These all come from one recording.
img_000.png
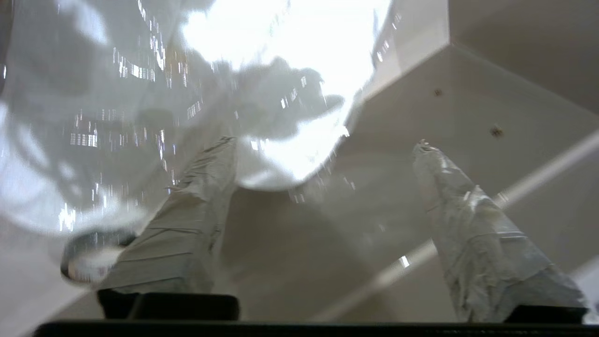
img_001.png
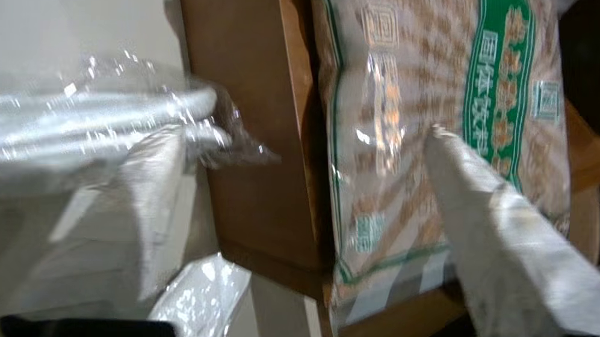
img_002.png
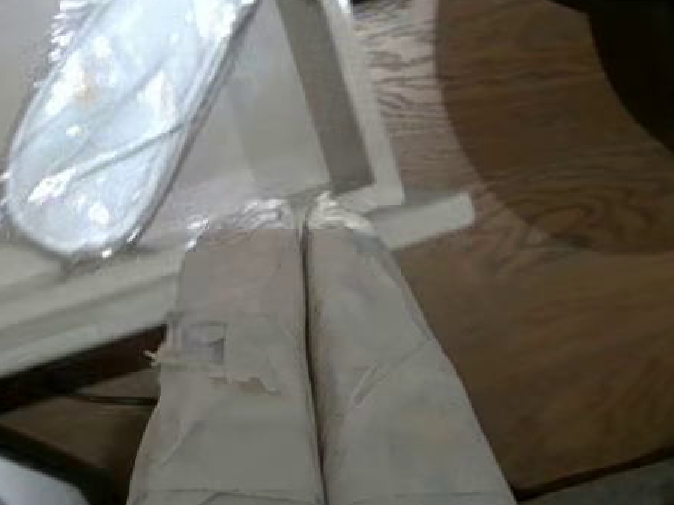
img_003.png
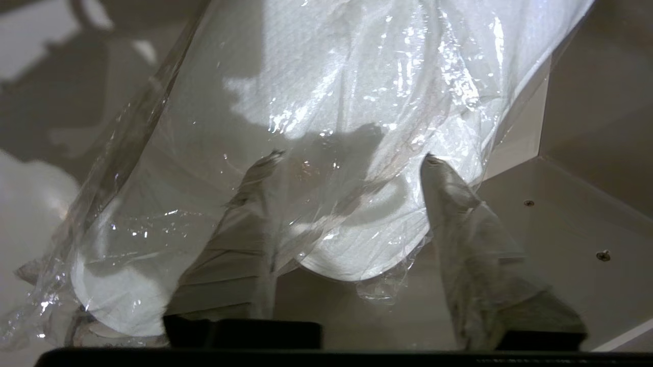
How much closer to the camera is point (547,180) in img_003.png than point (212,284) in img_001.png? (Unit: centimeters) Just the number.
6.1
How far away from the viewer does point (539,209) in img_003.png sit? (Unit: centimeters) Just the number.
26.3
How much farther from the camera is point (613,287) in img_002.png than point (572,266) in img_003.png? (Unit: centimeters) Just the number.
100.8
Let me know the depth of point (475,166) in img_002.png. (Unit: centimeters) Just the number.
118.6
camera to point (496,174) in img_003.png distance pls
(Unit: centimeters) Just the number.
30.0
